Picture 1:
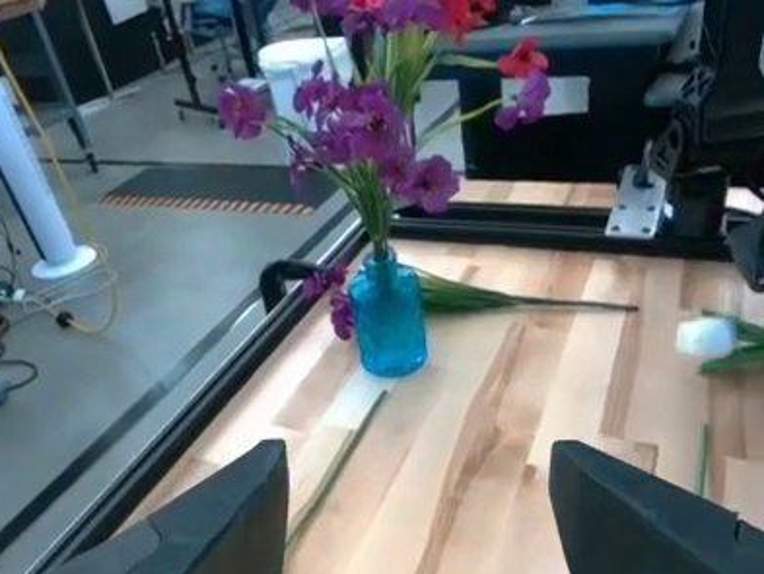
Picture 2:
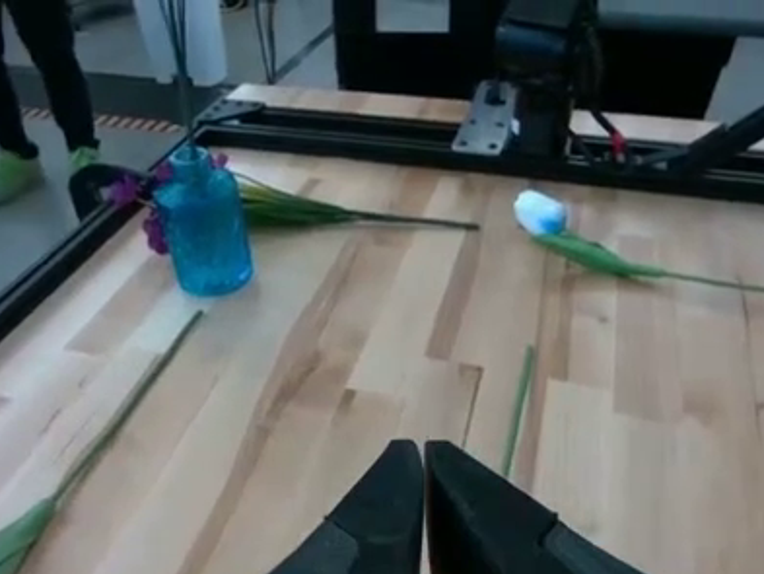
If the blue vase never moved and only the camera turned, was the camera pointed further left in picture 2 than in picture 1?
No
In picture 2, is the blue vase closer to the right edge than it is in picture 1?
No
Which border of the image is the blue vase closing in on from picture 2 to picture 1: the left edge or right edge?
Right edge
